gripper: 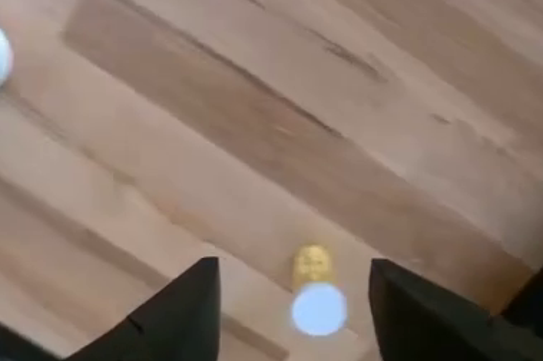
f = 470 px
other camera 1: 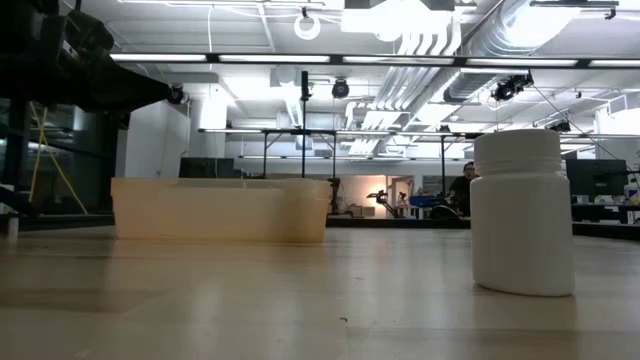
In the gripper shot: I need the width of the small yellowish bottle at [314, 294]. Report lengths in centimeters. 2.2
